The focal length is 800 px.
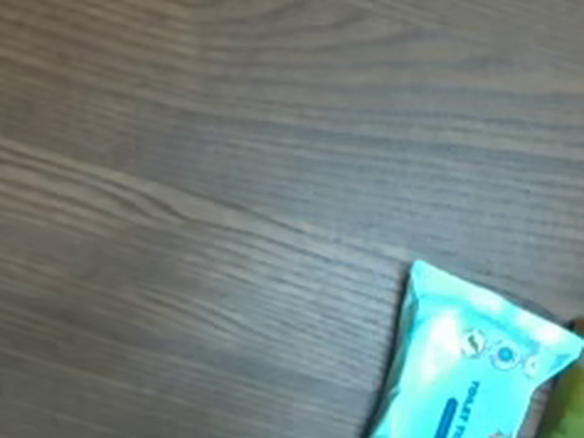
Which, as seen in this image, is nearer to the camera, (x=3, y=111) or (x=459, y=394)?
(x=459, y=394)

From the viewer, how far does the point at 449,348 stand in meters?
0.38

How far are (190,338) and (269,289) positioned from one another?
1.79 inches

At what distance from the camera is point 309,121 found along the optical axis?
16.45 inches

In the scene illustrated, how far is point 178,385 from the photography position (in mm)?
395

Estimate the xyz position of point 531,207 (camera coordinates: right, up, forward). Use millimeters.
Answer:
(126, 6, 422)

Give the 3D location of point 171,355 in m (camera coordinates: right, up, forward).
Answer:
(-0.059, -0.066, 0.396)

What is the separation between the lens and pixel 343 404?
0.40 metres

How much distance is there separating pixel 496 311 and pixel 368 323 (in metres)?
0.06

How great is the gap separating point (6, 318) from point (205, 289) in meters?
0.10

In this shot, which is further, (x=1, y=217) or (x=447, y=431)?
(x=1, y=217)

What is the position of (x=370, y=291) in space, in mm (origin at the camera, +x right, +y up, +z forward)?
(40, -36, 409)

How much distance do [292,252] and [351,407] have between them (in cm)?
8.1

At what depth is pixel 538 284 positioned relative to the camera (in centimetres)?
41.7

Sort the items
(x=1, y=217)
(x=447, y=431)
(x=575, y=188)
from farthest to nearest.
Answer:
(x=575, y=188) > (x=1, y=217) > (x=447, y=431)

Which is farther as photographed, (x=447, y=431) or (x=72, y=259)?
(x=72, y=259)

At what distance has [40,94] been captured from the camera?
40.7 centimetres

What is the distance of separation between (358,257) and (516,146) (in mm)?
105

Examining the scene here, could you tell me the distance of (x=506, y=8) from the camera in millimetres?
437

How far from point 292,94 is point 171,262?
0.11m

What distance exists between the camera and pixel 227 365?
398 mm

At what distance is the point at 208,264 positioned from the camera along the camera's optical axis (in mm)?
403

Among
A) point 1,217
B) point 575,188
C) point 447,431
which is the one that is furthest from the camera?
point 575,188
